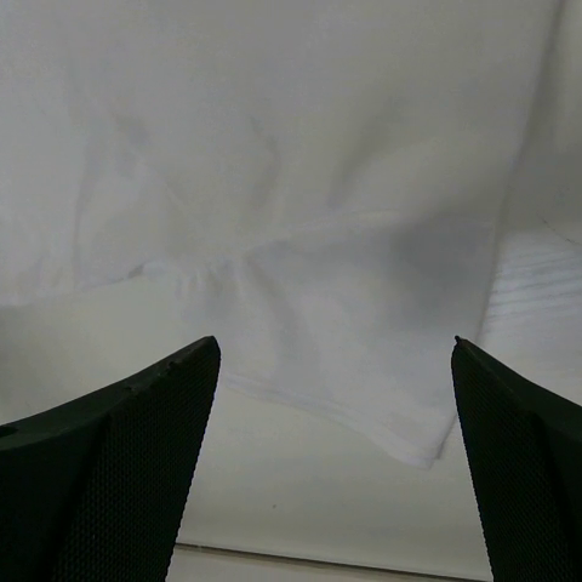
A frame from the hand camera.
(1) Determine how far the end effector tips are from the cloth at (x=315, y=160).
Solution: About 8.5 cm straight-line.
